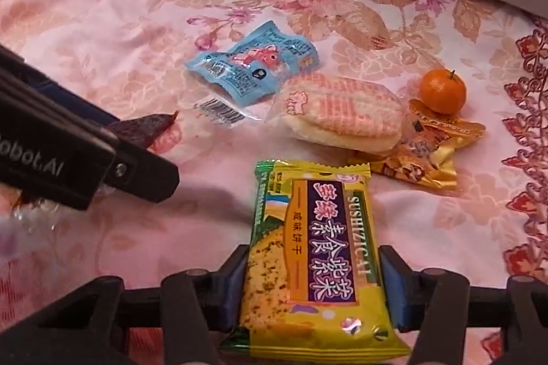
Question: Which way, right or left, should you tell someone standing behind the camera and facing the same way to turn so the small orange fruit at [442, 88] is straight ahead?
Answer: right

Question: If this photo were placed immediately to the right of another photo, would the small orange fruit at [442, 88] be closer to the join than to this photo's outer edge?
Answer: no

